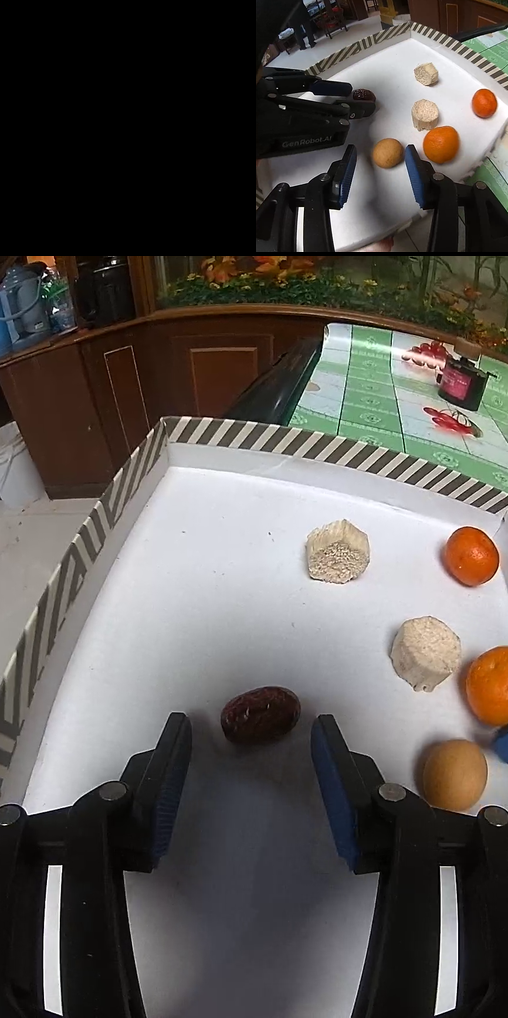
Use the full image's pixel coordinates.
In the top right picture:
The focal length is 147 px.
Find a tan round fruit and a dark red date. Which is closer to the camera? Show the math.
Tan round fruit: pixel (387, 153), depth ≈ 11.9 cm
Dark red date: pixel (364, 95), depth ≈ 17.1 cm
Comparison: 11.9 < 17.1
Closer: tan round fruit
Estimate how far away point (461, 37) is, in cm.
24.6
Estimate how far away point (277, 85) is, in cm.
11.9
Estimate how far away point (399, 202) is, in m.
0.108
